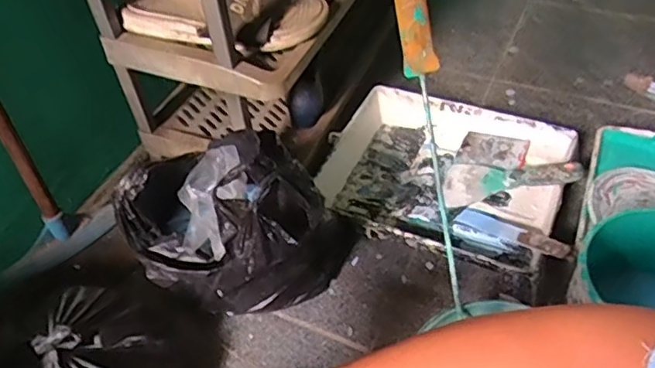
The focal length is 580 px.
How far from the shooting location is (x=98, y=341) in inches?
23.11

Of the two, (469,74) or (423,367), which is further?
(469,74)

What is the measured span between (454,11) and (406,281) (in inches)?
26.33

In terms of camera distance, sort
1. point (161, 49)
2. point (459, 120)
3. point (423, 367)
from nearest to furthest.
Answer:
point (423, 367)
point (161, 49)
point (459, 120)

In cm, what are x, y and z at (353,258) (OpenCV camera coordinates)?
(3.8, 11.0, 84.8)

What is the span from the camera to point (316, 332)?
2.518 ft

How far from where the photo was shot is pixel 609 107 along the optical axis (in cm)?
103.0

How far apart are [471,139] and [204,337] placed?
20.30 inches

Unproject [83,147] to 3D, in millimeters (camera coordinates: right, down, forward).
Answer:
(-385, -58, 909)

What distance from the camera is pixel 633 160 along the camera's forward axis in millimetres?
907

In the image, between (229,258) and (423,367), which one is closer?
(423,367)

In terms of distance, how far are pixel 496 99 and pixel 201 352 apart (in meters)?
0.695

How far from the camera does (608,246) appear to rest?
675 mm

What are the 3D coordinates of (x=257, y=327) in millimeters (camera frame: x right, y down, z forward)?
(-95, 195, 782)

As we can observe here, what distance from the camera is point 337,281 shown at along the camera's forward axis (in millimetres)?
821

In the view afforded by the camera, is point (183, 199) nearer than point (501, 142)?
Yes

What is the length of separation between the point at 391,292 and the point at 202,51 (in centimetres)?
41.7

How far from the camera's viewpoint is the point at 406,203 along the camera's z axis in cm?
88.2

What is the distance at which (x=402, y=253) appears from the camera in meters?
0.839

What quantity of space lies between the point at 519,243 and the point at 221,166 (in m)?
0.407

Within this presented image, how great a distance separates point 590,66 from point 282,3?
25.66 inches

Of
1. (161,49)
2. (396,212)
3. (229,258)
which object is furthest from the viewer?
(396,212)

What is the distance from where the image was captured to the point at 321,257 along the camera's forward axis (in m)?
0.763
